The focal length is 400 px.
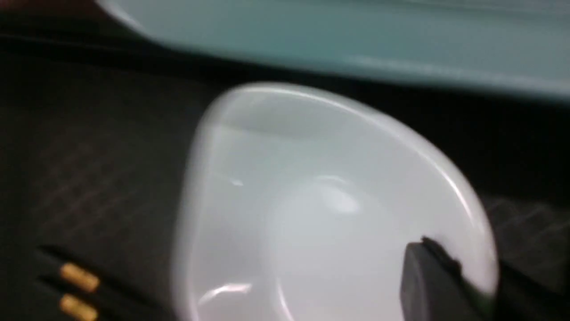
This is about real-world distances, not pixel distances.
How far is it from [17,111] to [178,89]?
3.79 inches

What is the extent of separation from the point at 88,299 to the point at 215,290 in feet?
0.26

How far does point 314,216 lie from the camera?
0.527 feet

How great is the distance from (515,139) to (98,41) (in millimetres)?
215

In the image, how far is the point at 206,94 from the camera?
0.21m

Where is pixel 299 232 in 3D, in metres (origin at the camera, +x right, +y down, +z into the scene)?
(0.003, 0.026, 0.164)

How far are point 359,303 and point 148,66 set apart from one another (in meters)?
0.16

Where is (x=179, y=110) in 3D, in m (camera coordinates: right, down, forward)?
(-0.060, -0.030, 0.212)

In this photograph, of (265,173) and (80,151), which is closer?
(265,173)

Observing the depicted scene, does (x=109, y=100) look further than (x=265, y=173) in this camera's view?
Yes

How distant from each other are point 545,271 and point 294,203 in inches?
4.50

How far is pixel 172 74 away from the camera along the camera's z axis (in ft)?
0.69

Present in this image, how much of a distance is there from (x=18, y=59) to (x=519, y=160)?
268 mm

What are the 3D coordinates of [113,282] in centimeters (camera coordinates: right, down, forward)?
(-9.2, 5.9, 20.9)

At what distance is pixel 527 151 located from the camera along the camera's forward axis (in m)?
0.18

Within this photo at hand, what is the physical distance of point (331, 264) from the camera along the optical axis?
0.16m

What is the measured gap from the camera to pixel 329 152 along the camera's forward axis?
15.1cm

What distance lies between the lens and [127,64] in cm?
21.7

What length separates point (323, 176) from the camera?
0.517 ft

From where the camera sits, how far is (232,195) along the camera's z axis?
17.5 centimetres
